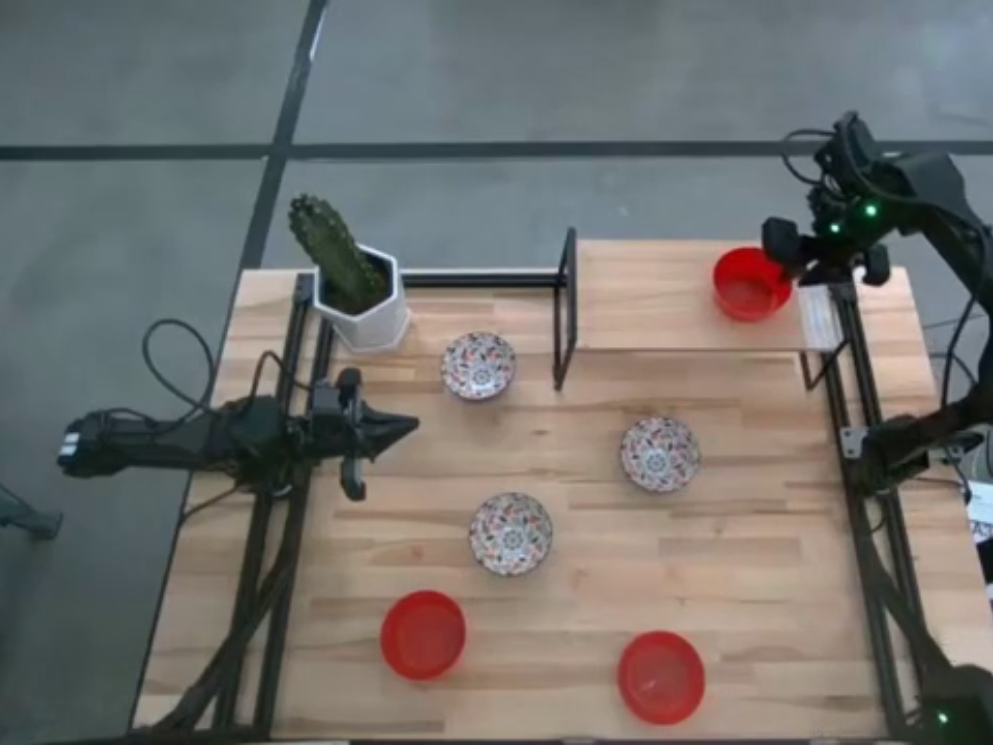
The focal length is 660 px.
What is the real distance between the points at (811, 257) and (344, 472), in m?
0.658
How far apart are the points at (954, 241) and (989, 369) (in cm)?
13.7
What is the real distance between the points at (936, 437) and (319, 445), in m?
0.780
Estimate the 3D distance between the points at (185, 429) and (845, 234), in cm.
87.4
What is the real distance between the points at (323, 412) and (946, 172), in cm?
75.4
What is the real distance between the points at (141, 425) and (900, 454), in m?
1.007
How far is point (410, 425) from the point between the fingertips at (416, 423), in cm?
1.2
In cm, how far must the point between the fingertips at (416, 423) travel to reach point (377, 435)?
5.6
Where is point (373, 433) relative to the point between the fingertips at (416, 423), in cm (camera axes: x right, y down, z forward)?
-5.0, 1.1, -3.4
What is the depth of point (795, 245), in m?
0.844
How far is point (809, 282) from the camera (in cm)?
93.2
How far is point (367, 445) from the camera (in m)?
0.849
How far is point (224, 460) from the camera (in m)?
0.819
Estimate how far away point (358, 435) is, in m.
0.857
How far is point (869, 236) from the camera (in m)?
0.796
